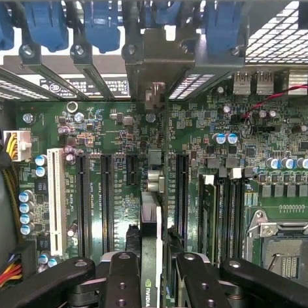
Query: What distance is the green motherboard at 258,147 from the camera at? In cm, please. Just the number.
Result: 21.9
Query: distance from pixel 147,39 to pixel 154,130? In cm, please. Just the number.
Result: 11.5
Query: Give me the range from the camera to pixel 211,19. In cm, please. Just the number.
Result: 8.9
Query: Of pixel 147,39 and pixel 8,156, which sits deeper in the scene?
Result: pixel 8,156
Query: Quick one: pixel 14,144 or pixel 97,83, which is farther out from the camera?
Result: pixel 14,144
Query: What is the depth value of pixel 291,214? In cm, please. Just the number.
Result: 22.4
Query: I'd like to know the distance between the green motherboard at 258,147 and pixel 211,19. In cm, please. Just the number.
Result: 15.2
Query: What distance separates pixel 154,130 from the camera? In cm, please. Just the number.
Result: 21.3
